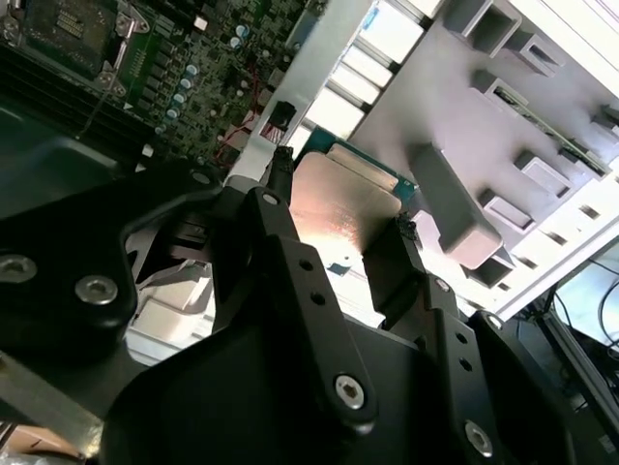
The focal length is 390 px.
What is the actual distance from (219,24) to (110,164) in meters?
0.157

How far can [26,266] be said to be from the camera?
2.42 inches

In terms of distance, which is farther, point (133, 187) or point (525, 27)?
point (525, 27)

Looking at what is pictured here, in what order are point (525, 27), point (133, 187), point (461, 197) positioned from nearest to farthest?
point (133, 187) < point (461, 197) < point (525, 27)

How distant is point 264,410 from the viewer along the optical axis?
2.43 inches

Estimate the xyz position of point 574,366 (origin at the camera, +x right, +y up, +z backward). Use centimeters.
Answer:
(77.5, -39.5, -110.4)

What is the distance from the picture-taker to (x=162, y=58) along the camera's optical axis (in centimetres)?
29.4

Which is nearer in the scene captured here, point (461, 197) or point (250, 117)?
point (461, 197)

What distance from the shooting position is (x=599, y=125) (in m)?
0.334

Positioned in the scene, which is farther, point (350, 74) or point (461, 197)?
point (350, 74)

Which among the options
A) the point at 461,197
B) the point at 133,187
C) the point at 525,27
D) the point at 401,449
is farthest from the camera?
the point at 525,27

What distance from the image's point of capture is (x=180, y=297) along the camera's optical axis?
0.238 m

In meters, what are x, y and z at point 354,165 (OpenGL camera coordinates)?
(0.016, 0.023, -0.135)

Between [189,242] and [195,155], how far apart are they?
0.855 ft

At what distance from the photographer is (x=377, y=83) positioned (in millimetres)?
327

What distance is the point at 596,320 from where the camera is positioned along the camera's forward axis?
4.812ft

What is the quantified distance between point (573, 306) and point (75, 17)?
5.567ft

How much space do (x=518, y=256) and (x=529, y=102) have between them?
17.7cm

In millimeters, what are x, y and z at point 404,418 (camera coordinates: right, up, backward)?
(18, -35, -70)

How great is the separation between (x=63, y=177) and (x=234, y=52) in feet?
0.540

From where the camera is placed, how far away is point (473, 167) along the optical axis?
1.181ft

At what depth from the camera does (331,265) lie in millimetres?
161

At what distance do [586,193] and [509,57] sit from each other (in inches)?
6.73
